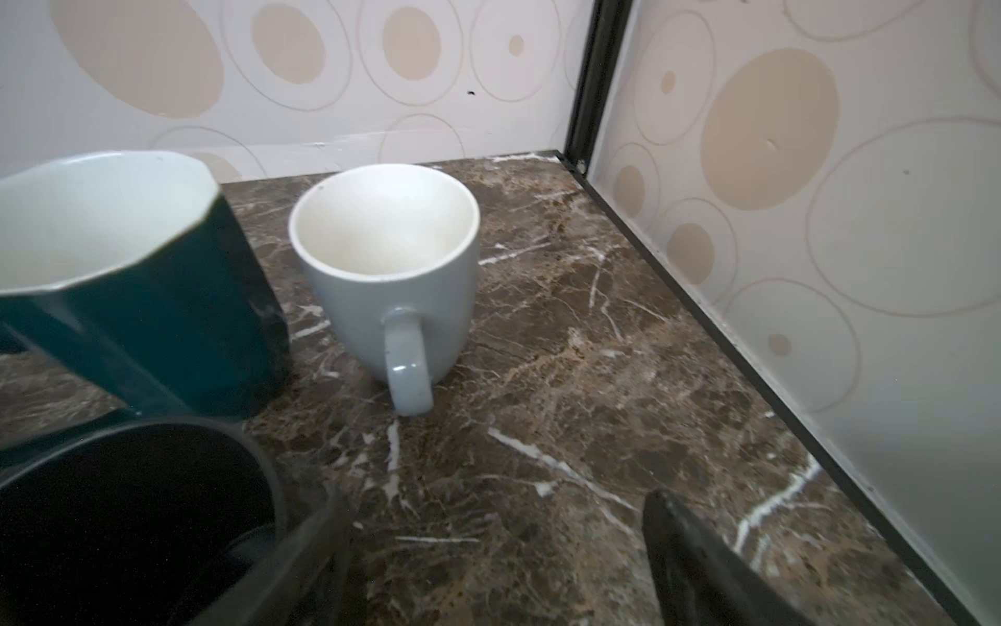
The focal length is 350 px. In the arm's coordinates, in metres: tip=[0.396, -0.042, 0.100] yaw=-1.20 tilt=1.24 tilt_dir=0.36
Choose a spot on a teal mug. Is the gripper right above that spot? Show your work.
Teal mug: pixel (137, 292)
Where the gripper would land: (490, 577)
Offset right in the image ≈ -0.122 m
Offset up in the image ≈ 0.053 m
Image right, in the arm's axes = (cos(yaw), sin(yaw)) = (cos(-1.20), sin(-1.20)) = (0.362, -0.932)
Image up, in the arm's axes = (-sin(yaw), cos(yaw)) = (0.932, 0.362)
Move = offset right * image right + offset up * image up = -0.122 * (0.362, -0.932) + 0.053 * (0.932, 0.362) = (0.005, 0.133) m
Goal = tip + move = (0.396, -0.042) + (0.005, 0.133) = (0.401, 0.091) m
Length of the move = sqrt(0.005^2 + 0.133^2) = 0.133 m
Lined up (within 0.02 m)? 0.133 >= 0.02, so no
